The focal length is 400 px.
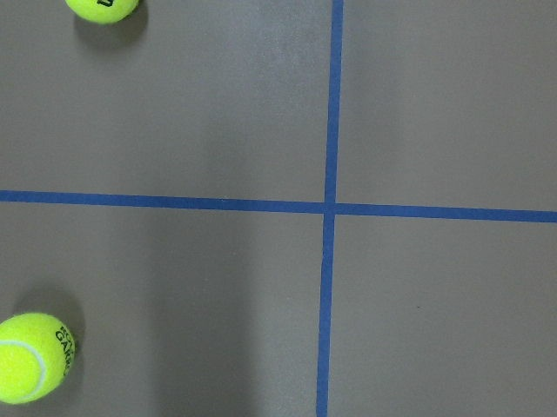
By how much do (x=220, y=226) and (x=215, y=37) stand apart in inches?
6.86

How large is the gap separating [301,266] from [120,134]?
0.672ft

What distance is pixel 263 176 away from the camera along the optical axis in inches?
14.40

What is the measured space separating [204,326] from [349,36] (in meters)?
0.30

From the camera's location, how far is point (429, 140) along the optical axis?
365 millimetres

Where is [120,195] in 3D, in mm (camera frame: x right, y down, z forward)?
(-144, -11, 367)

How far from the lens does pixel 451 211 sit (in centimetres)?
36.3

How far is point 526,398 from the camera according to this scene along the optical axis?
14.09 inches

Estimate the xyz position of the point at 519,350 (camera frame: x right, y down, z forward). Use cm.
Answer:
(21.6, 12.9, 35.9)

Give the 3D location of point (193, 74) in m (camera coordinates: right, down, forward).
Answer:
(-0.078, -0.122, 0.369)

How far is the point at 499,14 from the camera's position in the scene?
0.37 m

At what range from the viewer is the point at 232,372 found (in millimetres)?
361

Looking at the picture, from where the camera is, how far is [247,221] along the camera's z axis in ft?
1.20

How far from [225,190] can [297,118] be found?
9.3cm

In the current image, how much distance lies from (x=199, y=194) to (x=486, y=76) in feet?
0.93

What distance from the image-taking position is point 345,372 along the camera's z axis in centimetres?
36.0

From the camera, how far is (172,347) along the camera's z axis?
362 mm

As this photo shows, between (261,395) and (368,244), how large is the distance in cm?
16.7
